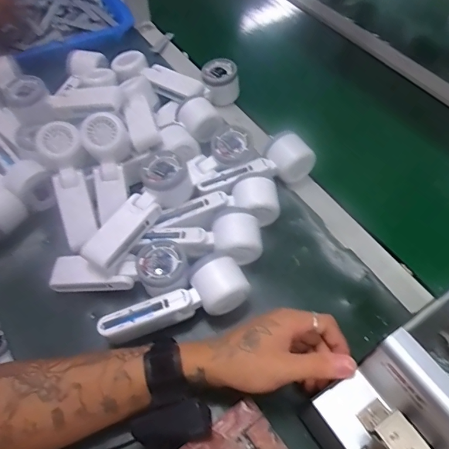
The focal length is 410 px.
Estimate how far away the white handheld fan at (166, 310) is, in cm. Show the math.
Endpoints: (112, 344), (241, 269)
Physical size ≈ 16.7 cm
Apparent size = sqrt((241 - 112)^2 + (344 - 269)^2) = 149 px
Depth = focal length * physical size / apparent size = 410 * 16.7 / 149 = 46.0 cm
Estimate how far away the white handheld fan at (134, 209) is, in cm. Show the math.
Endpoints: (184, 162), (86, 260)
Physical size ≈ 16.6 cm
Apparent size = sqrt((184 - 86)^2 + (260 - 162)^2) = 139 px
Depth = focal length * physical size / apparent size = 410 * 16.6 / 139 = 49.0 cm
